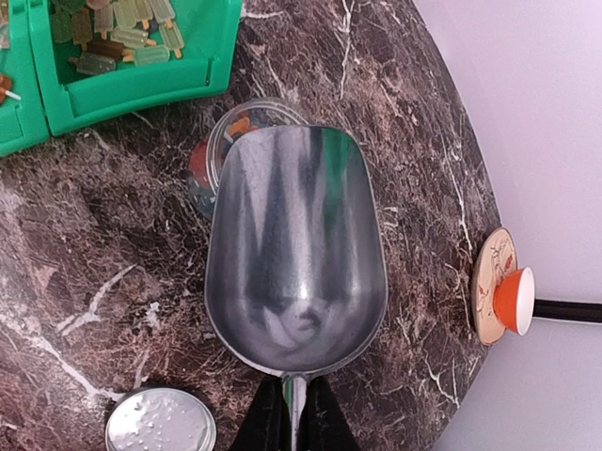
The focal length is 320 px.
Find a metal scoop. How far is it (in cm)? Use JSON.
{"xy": [295, 286], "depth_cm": 9.5}
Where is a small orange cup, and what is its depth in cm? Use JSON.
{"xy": [514, 293], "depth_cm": 42.3}
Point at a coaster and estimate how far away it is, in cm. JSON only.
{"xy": [496, 262], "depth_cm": 48.5}
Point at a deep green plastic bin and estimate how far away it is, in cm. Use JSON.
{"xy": [78, 101], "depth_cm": 14.3}
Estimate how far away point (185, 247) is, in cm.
21.8
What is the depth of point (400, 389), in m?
0.34
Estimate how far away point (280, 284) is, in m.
0.10
